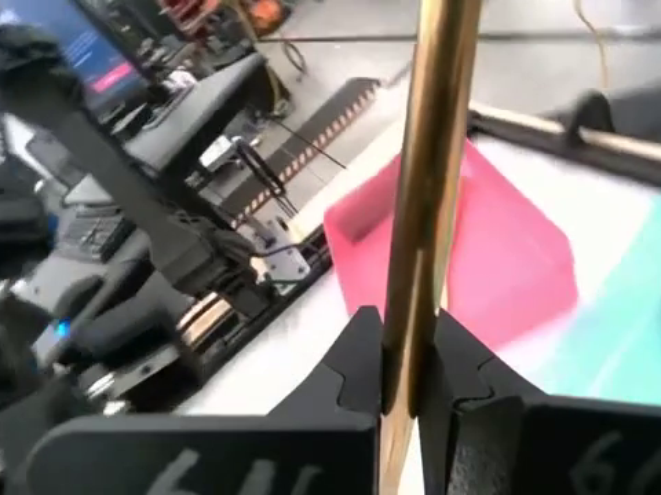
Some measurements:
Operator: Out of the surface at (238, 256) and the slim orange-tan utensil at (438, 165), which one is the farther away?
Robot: the surface at (238, 256)
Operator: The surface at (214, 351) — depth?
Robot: 57.4 cm
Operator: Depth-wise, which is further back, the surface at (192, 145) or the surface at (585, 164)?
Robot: the surface at (192, 145)
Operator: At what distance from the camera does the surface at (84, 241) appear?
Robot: 103.7 cm
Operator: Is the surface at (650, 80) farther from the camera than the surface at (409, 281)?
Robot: yes
